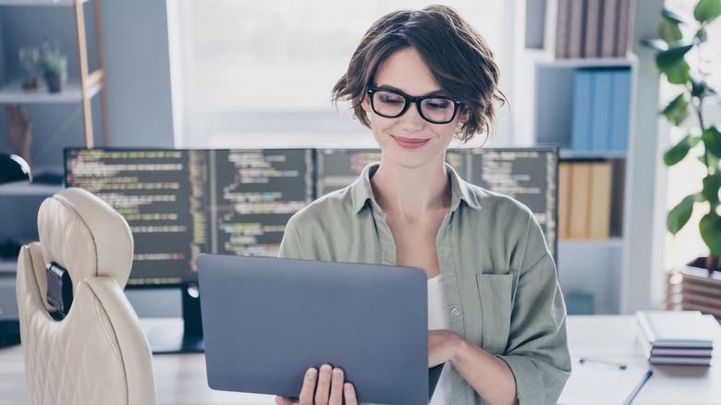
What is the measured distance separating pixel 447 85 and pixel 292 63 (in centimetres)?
235

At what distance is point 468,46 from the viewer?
4.68 feet

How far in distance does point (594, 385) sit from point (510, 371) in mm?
477

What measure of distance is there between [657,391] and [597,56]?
163cm

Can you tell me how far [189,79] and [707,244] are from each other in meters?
2.13

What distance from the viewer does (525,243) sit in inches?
61.2

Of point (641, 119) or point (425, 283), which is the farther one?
point (641, 119)

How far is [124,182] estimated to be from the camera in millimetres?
2156

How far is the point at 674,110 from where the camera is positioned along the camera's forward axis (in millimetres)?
3096

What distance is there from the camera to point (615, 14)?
3135 millimetres

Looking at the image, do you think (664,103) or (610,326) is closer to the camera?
(610,326)

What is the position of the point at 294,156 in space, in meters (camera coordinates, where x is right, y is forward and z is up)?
(-0.17, 2.21, 0.12)

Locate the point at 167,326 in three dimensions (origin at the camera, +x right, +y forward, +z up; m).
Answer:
(-0.50, 2.24, -0.32)

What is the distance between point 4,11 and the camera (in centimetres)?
326

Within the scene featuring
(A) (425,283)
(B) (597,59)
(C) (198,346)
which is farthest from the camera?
(B) (597,59)

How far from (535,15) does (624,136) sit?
2.05 ft

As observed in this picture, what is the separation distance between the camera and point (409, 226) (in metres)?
1.60

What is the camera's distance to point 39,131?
336cm

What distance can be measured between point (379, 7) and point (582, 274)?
56.0 inches

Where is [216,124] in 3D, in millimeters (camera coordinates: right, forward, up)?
(-612, 3682, 333)

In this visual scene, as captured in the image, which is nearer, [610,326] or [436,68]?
[436,68]

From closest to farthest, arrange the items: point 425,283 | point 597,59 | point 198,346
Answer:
1. point 425,283
2. point 198,346
3. point 597,59

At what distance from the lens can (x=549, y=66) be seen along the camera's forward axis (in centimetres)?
325
